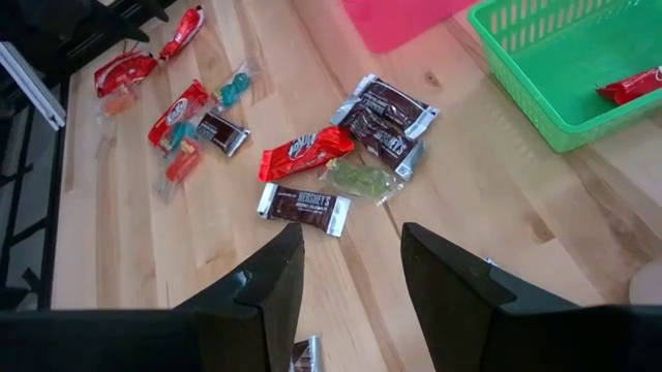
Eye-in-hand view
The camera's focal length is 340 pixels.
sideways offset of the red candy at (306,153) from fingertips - 1.2 inches left
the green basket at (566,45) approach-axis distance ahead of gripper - 6.7 inches
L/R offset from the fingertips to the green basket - 6.5 inches right
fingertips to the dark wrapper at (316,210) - 6.4 inches
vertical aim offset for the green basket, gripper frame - 2.5 inches up
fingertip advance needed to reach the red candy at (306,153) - 7.0 inches
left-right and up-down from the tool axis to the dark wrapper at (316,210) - 0.9 inches left and 2.3 inches down
